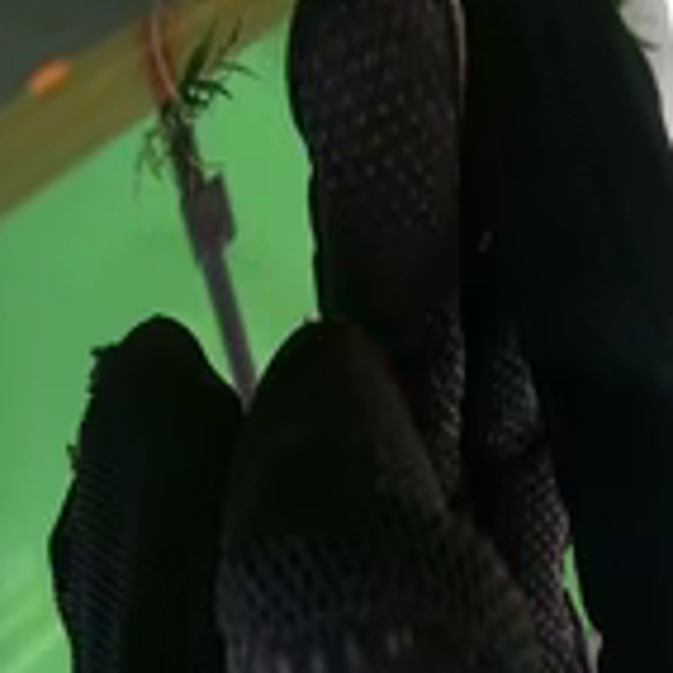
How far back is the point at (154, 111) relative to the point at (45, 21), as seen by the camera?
roughly 0.172 metres
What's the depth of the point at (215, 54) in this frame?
roughly 0.384 metres
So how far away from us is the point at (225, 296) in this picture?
roughly 0.437 metres
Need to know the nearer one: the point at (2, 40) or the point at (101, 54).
the point at (2, 40)
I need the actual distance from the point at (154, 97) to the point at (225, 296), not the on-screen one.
roughly 0.103 metres
